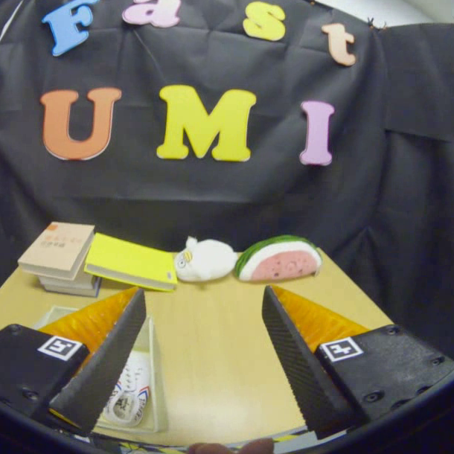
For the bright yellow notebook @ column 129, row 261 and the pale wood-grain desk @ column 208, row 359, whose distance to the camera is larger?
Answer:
The bright yellow notebook
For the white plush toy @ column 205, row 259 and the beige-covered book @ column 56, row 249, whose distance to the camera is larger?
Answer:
The white plush toy
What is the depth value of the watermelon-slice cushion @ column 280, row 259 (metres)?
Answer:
0.667 metres
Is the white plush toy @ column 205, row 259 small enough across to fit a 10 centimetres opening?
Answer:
Nope
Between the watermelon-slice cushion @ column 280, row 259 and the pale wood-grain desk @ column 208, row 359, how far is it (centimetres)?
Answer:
39.3 centimetres
